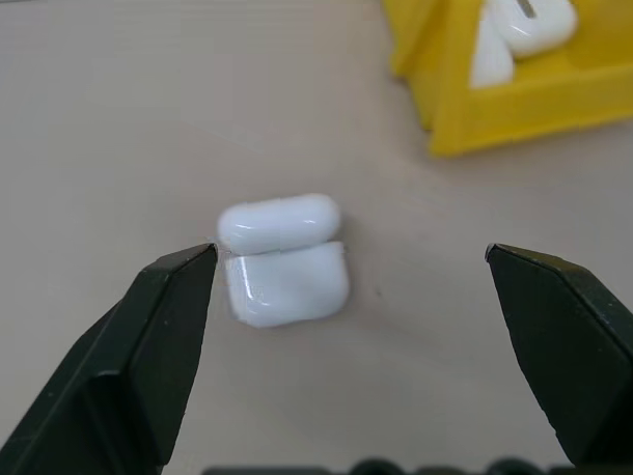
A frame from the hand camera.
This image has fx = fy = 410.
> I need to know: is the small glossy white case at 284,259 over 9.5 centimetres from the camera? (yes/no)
Yes.
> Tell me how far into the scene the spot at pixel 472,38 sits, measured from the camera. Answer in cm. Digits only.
14.5
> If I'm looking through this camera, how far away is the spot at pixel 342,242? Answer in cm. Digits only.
17.6
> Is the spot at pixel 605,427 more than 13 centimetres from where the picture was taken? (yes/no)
No.
